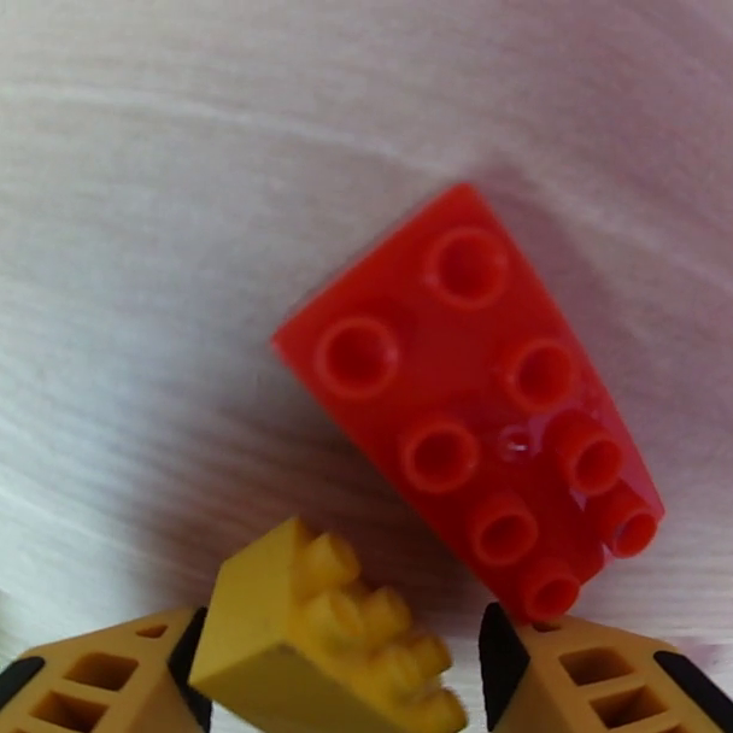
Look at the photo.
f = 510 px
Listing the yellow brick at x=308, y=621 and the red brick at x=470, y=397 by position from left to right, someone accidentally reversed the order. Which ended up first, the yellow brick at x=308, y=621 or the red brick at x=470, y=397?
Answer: the red brick
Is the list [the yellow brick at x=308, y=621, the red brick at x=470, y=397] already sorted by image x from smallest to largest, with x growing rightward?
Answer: yes
